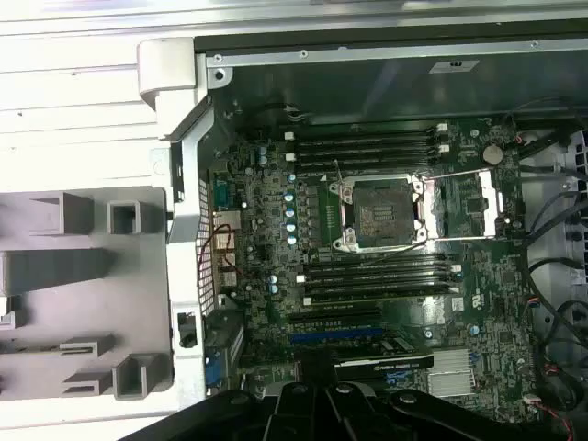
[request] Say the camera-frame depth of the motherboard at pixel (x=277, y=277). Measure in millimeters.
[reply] 356 mm from the camera.
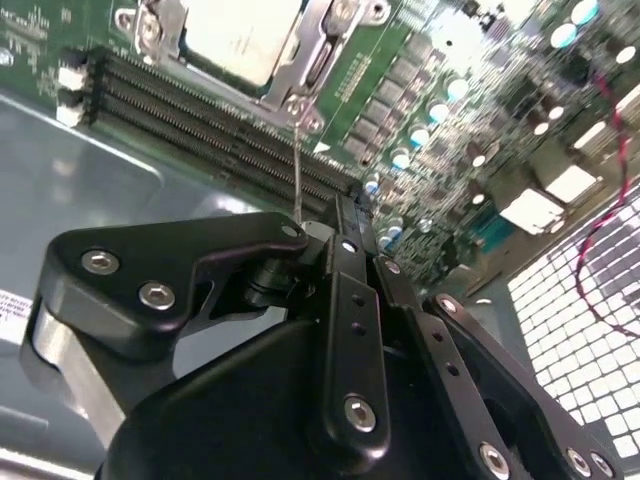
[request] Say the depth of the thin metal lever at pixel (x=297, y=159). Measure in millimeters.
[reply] 208 mm from the camera.
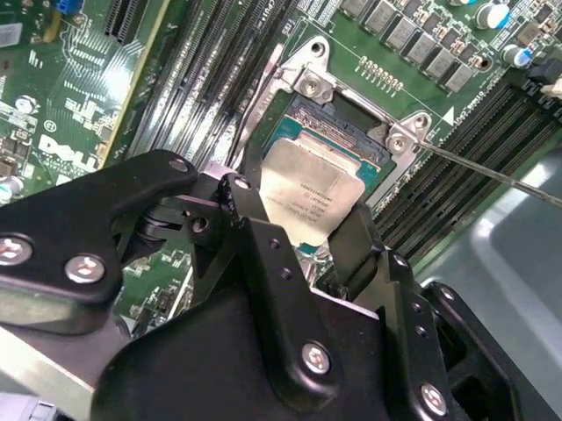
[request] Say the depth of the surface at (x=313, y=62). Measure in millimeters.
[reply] 139 mm from the camera.
